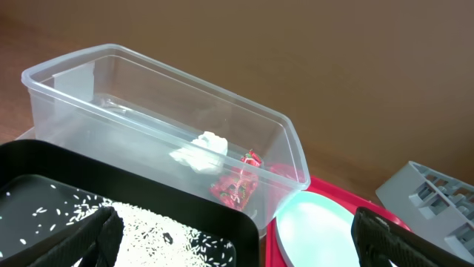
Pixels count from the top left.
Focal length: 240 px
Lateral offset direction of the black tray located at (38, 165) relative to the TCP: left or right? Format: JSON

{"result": "left"}

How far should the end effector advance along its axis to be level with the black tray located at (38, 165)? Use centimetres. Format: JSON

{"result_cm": 14.2}

